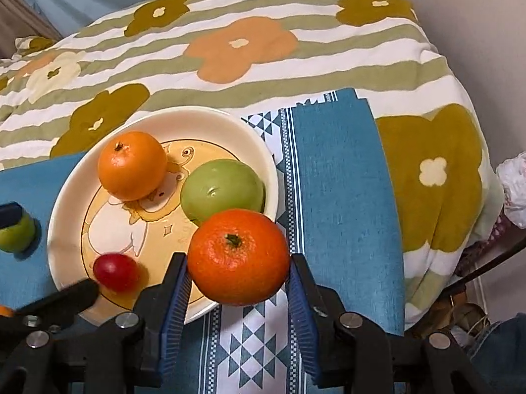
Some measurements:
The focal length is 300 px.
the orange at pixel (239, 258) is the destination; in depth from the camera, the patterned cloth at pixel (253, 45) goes closer
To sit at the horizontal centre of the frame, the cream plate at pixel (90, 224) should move right.
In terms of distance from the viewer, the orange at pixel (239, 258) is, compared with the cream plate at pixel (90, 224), closer.
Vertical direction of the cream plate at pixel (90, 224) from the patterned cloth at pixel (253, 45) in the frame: down
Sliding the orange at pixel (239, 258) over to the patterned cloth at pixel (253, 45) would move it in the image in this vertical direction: up.
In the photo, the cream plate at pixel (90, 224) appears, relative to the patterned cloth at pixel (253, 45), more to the left.
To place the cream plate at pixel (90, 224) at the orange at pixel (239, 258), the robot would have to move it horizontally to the right in the image.
